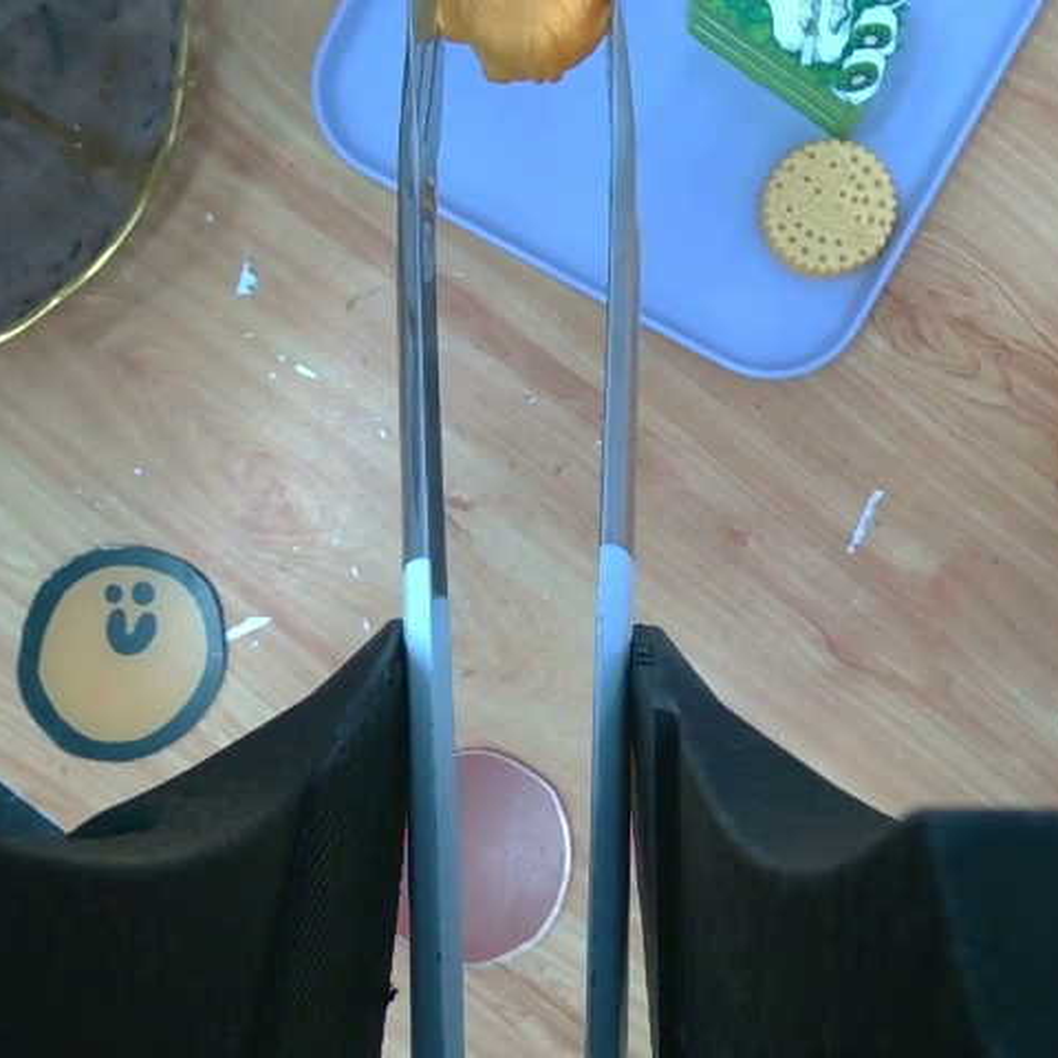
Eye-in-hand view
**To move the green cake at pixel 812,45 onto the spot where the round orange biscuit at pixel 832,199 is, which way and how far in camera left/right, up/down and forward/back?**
1.4 centimetres right, 4.2 centimetres down, 2.6 centimetres forward

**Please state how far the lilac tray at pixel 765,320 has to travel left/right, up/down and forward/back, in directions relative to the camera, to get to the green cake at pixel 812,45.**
0.7 centimetres right, 8.2 centimetres up, 4.0 centimetres back

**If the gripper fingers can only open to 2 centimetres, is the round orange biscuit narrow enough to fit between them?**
No

